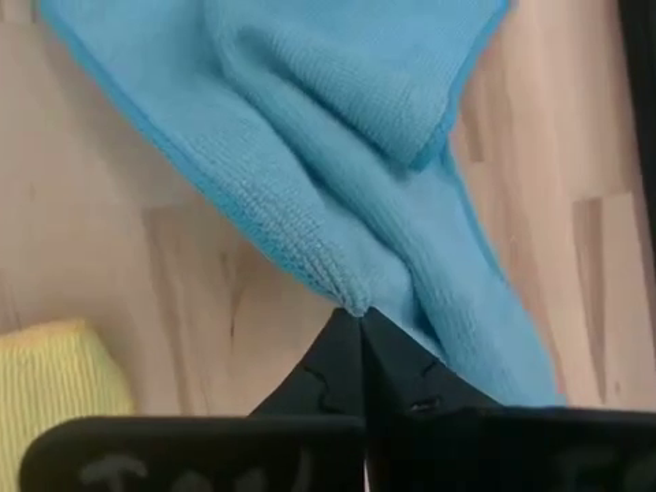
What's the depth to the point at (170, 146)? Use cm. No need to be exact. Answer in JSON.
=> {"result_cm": 13}
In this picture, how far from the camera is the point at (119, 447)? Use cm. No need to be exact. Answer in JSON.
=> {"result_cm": 3}
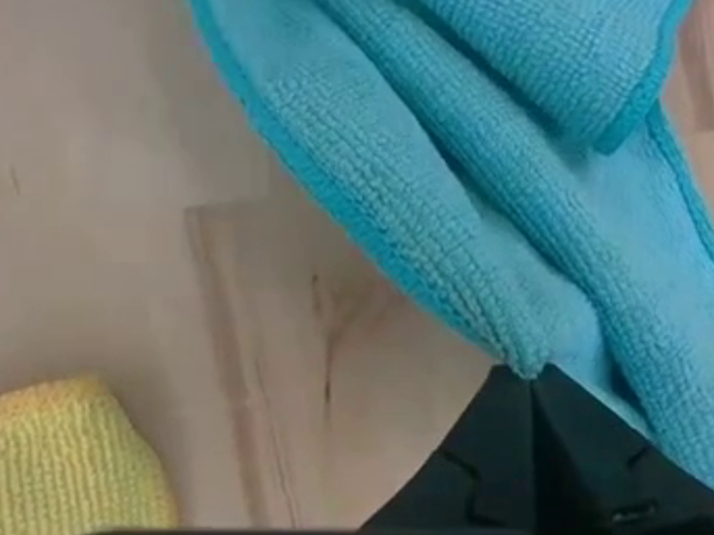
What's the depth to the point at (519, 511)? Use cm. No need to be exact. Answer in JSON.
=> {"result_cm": 6}
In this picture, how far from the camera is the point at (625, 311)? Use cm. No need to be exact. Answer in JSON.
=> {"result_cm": 13}
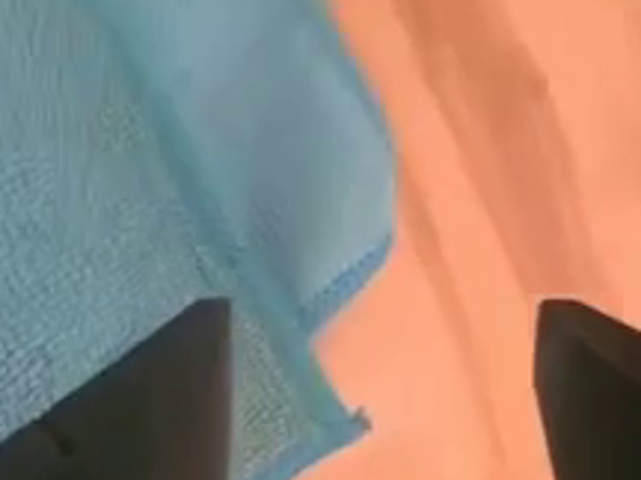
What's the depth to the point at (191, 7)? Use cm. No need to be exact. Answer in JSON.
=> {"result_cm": 17}
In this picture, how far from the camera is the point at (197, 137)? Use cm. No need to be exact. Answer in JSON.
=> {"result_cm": 17}
